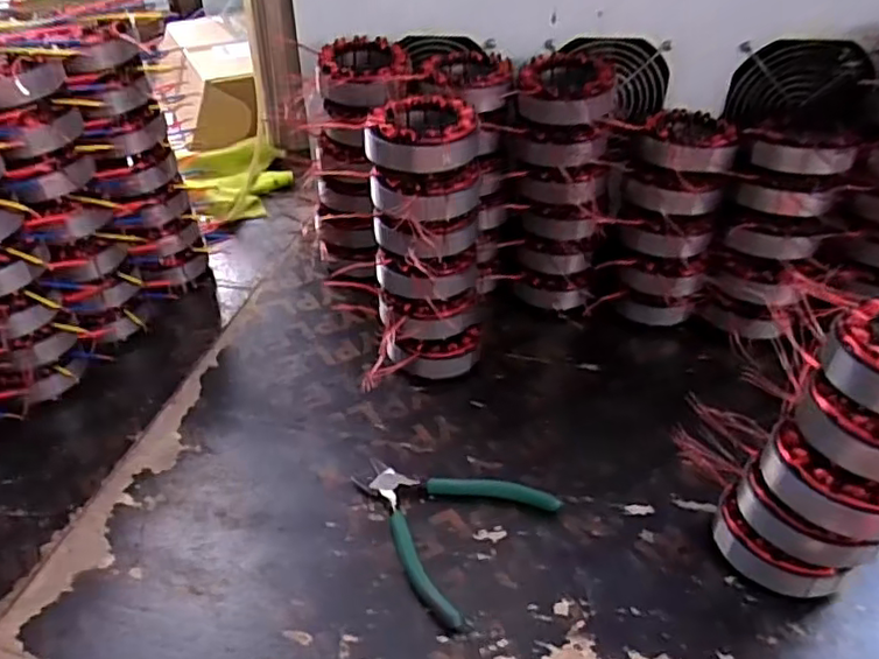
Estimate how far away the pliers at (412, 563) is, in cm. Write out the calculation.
Edge pixels: (356, 480), (562, 505)
True span across the view ≈ 15.5 cm
Apparent span = √((562 − 356)² + (505 − 480)²) = 208 px
Focal length ≈ 700 px
Distance from the camera = focal length × true span / apparent span = 700 × 15.5 / 208 = 52.2 cm
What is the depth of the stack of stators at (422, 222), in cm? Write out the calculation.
Edge pixels: (422, 94), (424, 380)
True span across the view ≈ 24.3 cm
Apparent span = √((424 − 422)² + (380 − 94)²) = 286 px
Distance from the camera = focal length × true span / apparent span = 700 × 24.3 / 286 = 59.5 cm
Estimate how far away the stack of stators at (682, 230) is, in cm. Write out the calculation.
Edge pixels: (690, 111), (646, 326)
True span across the view ≈ 20.3 cm
Apparent span = √((690 − 646)² + (326 − 111)²) = 219 px
Distance from the camera = focal length × true span / apparent span = 700 × 20.3 / 219 = 64.9 cm
